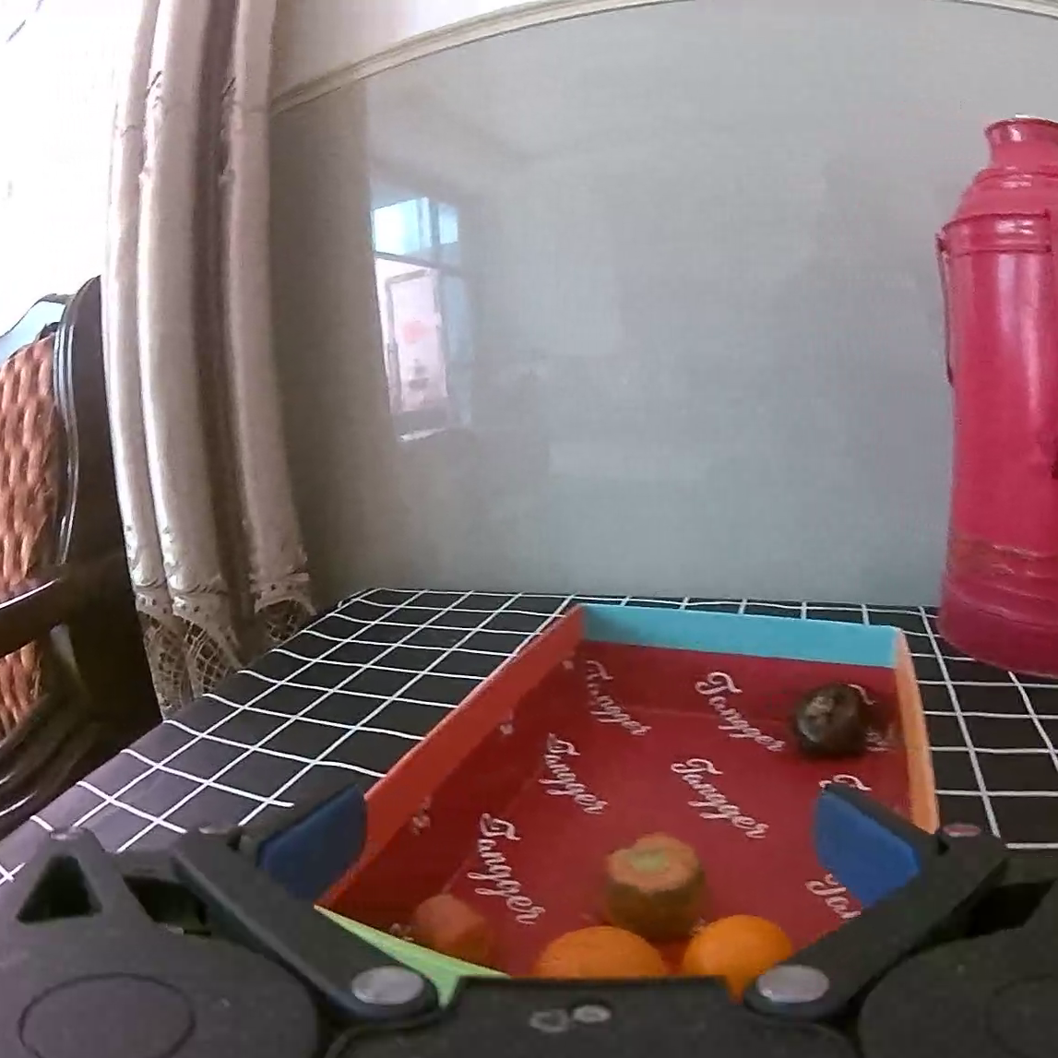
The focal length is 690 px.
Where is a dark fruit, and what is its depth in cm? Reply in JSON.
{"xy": [832, 718], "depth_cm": 30.1}
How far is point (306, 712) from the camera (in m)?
0.386
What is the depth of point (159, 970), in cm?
5.3
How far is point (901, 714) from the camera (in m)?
0.267
